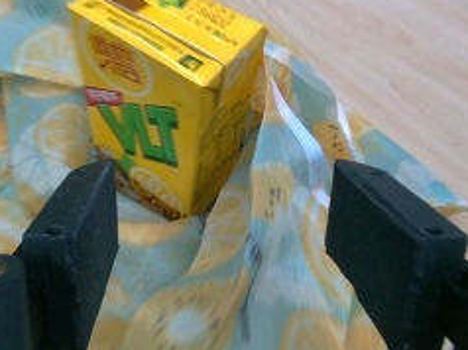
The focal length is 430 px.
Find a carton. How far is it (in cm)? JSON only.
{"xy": [170, 48], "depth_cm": 14.3}
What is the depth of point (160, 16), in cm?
15.1
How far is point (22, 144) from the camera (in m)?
0.216
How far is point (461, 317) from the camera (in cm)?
6.7
